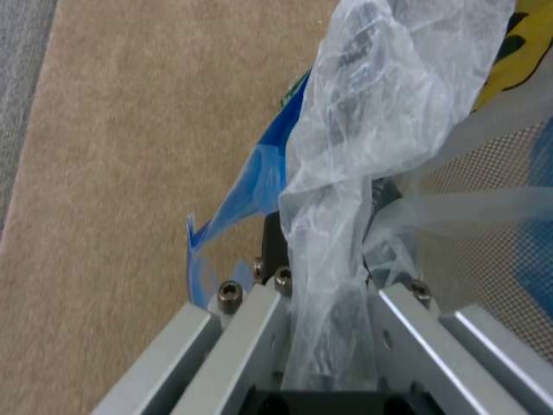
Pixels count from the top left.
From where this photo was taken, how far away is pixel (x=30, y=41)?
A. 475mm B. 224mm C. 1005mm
A
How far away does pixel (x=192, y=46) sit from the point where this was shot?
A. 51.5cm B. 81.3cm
A
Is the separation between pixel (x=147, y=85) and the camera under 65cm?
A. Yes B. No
A
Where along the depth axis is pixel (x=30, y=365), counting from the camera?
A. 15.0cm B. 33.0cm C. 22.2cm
B
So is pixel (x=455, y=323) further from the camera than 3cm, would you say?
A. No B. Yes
B
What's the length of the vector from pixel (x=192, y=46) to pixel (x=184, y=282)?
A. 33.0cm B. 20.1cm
A
